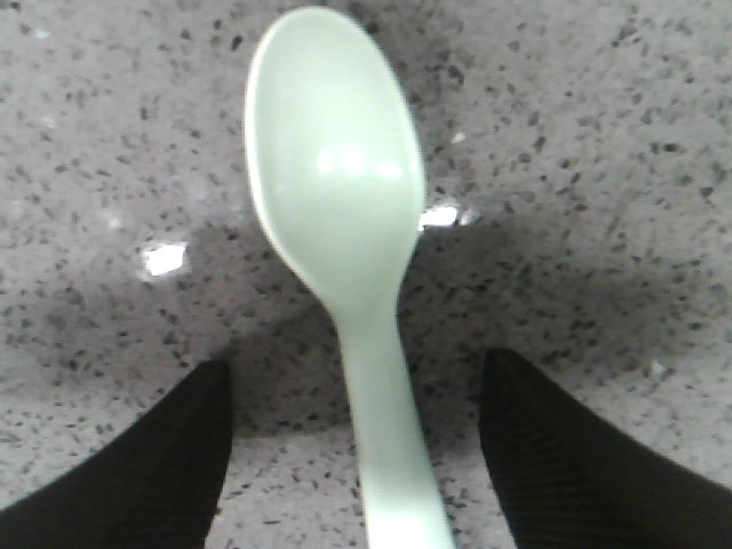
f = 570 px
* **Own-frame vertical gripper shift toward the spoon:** up
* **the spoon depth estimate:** 101mm
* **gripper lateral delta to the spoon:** left: 3mm
